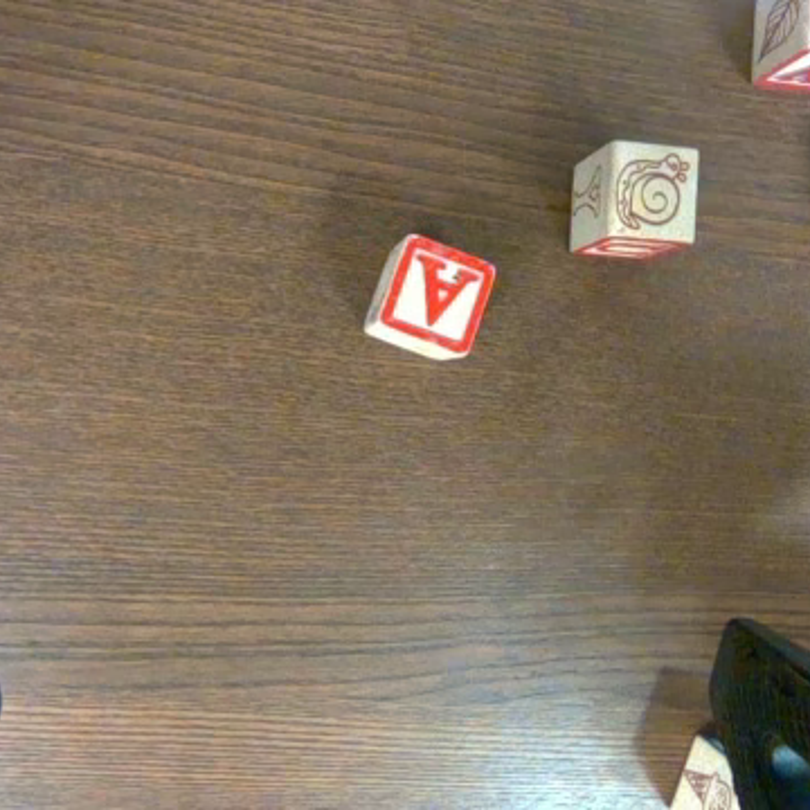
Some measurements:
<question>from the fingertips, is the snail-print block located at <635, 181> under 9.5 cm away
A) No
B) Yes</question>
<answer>A)</answer>
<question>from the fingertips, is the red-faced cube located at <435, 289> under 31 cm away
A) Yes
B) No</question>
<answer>A)</answer>
